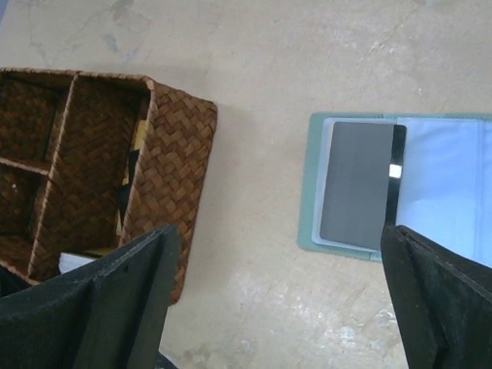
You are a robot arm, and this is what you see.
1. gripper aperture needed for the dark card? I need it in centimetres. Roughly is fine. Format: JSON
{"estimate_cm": 5}
